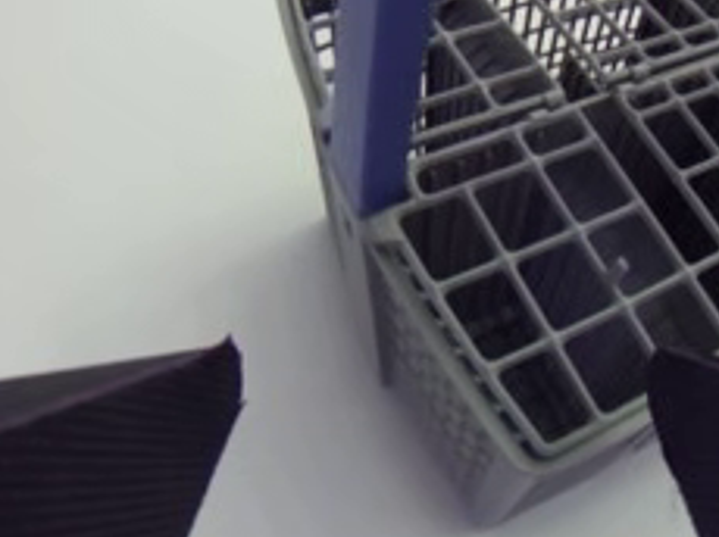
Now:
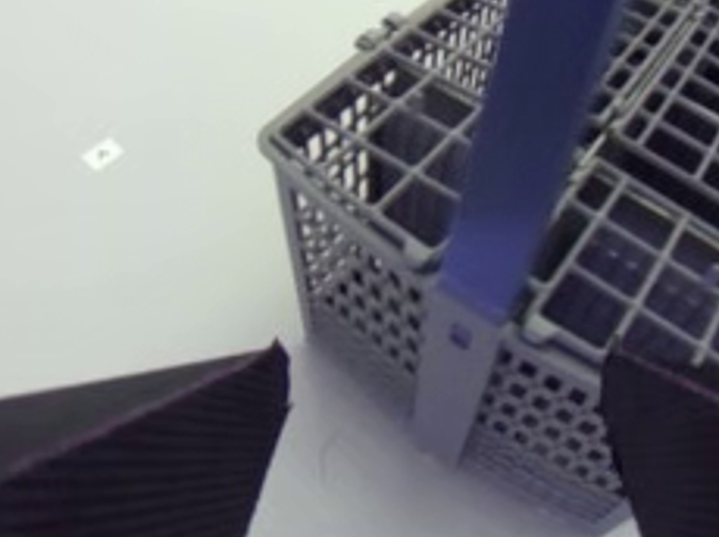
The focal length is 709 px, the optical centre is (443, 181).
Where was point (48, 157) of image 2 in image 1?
hidden
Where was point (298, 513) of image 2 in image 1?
out of view
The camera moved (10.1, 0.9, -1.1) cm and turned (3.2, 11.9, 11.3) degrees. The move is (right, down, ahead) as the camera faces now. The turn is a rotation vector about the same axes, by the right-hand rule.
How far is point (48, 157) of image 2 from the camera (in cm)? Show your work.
In image 1: hidden, so can't triangulate
Estimated depth ~ 32.3 cm
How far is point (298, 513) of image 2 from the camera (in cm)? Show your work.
In image 1: out of view, so can't triangulate
Estimated depth ~ 23.3 cm
